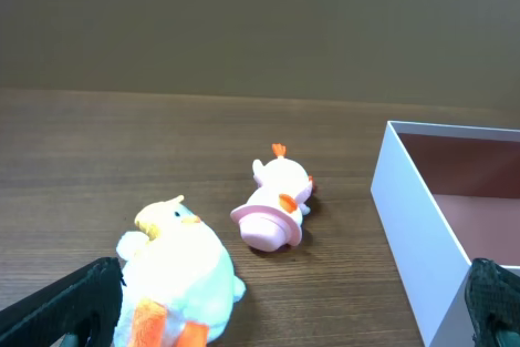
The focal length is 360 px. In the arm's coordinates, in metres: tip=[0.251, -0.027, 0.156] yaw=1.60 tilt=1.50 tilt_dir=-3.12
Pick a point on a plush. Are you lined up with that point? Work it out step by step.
Plush: pixel (183, 289)
Going straight down, the gripper lands: below the picture
Gap right in the picture ≈ -0.055 m
Gap up in the picture ≈ 0.074 m
Picture right, in the arm's axes = (cos(yaw), sin(yaw)) = (cos(1.60), sin(1.60)) = (-0.029, 1.000)
Picture up, in the arm's axes = (-sin(yaw), cos(yaw)) = (-1.000, -0.029)
Move = gap right × picture right + gap up × picture up = -0.055 × (-0.029, 1.000) + 0.074 × (-1.000, -0.029) = (-0.072, -0.057) m
Goal = tip + move = (0.251, -0.027) + (-0.072, -0.057) = (0.179, -0.084) m
Length of the move = √((-0.072)² + (-0.057)²) = 0.092 m
Lined up (within 0.02 m)? 0.092 ≥ 0.02, so no
